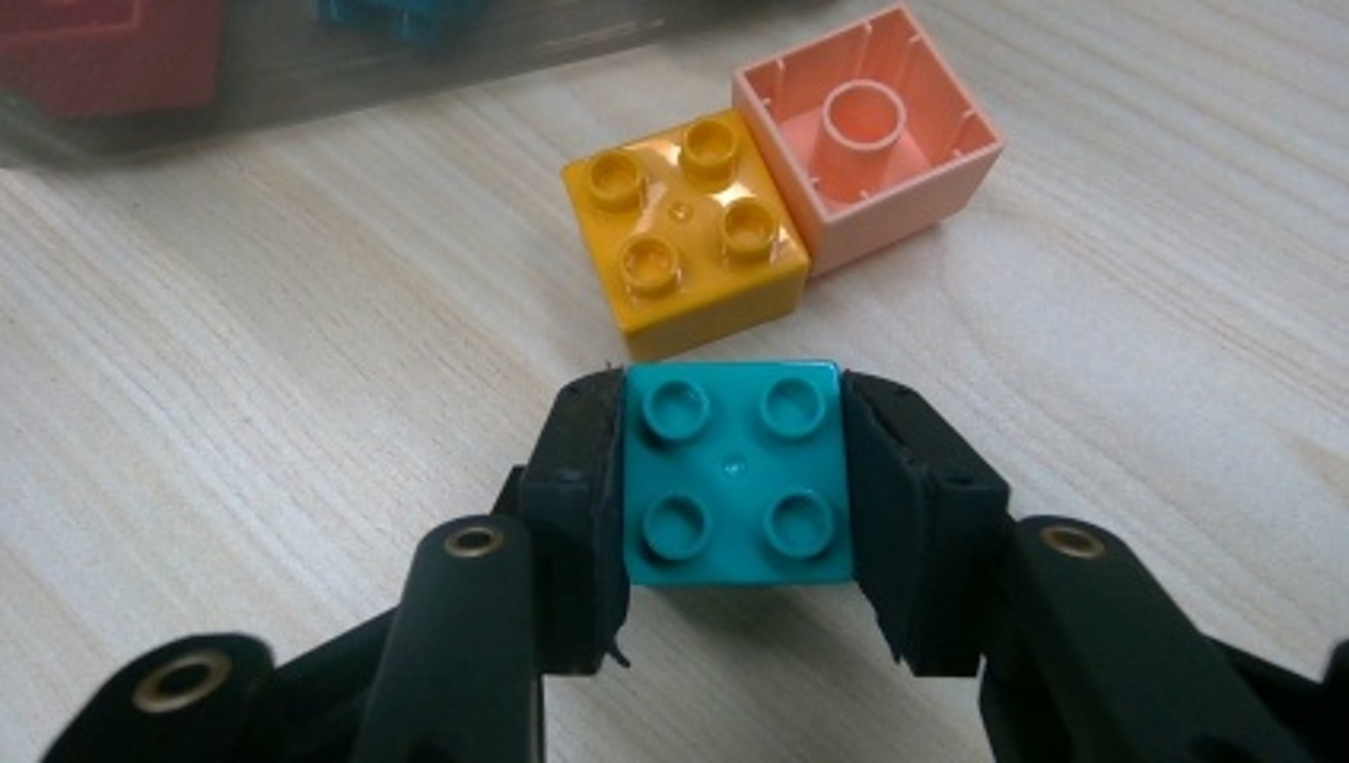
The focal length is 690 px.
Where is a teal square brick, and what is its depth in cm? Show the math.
Pixel: (733, 424)
Edge pixels: (738, 364), (738, 583)
Apparent span = 583 − 364 = 219 px
True span ≈ 2.7 cm
Depth = focal length × true span / apparent span = 690 × 2.7 / 219 = 8.5 cm
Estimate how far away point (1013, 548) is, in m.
0.067
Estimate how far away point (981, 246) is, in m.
0.127
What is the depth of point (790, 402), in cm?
8.9
